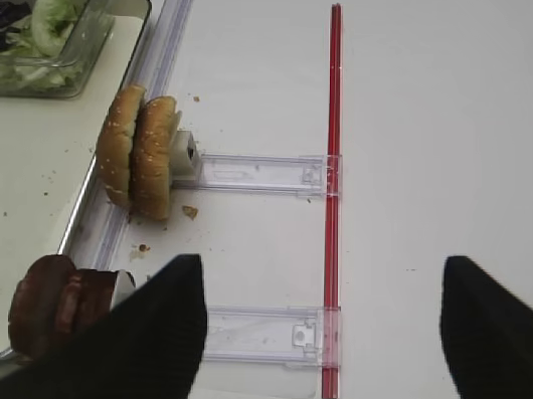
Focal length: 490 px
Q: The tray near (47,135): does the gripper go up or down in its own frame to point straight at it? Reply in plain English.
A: It's down in the gripper's frame.
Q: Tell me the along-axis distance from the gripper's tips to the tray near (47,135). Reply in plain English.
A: 300 mm ahead.
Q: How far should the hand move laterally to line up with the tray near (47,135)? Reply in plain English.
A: 233 mm to the left or so.
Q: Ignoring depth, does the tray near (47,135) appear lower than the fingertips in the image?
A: No.
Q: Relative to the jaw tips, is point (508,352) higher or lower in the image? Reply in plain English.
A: In the image, point (508,352) appears lower than the jaw tips.
